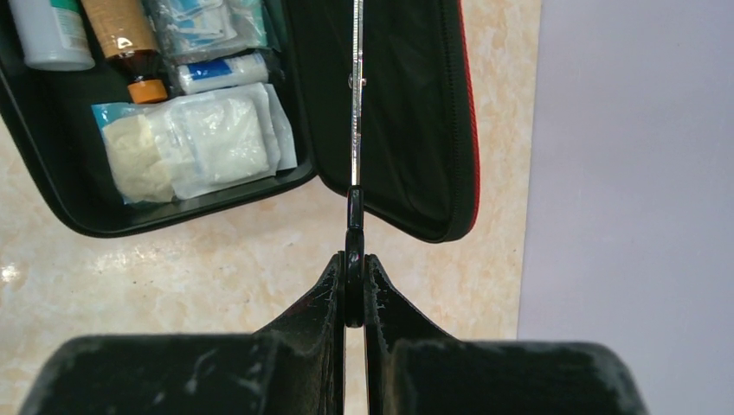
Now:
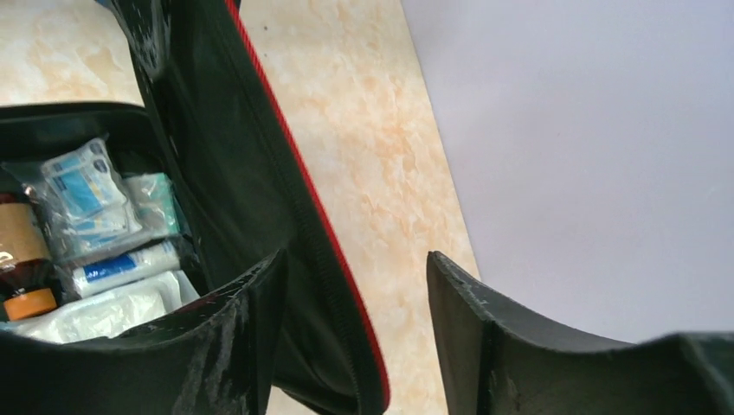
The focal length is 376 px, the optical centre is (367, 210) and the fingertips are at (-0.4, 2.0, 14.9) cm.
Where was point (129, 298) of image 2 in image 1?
[228, 101]
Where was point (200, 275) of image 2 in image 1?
[285, 90]
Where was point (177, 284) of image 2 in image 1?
[267, 95]
